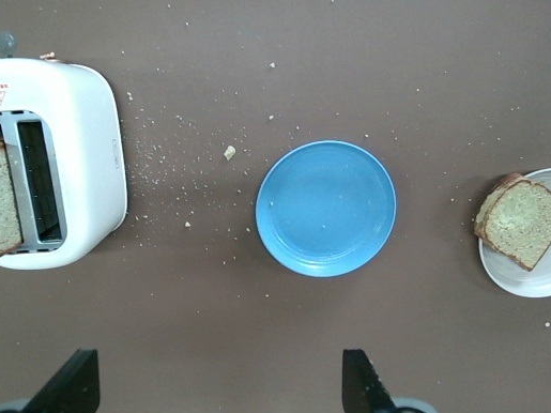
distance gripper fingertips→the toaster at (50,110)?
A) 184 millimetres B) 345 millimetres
B
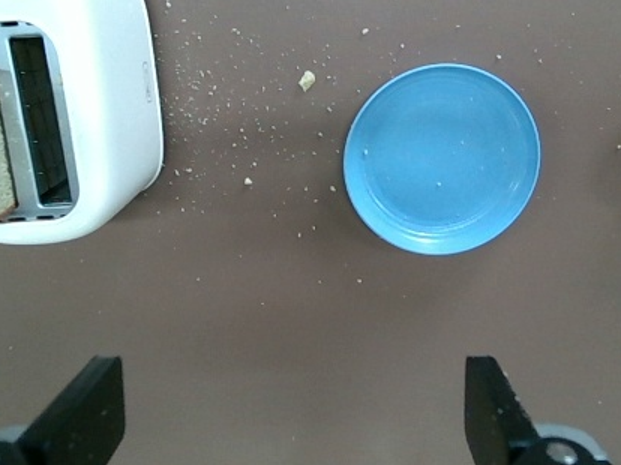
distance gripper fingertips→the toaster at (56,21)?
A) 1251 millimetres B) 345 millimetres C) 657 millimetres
B
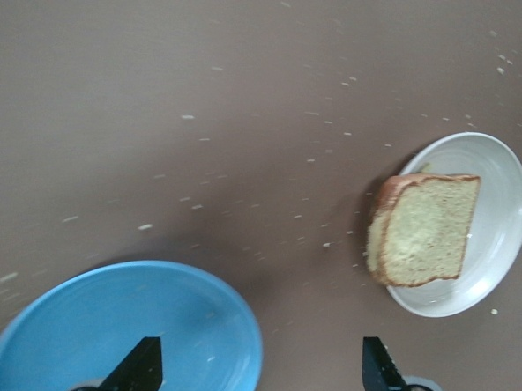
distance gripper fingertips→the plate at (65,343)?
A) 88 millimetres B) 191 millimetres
B
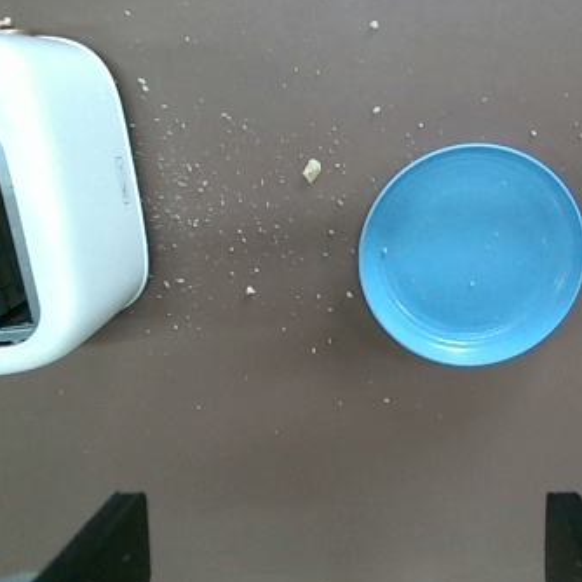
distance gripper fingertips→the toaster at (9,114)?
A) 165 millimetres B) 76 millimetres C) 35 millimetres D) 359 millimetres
D
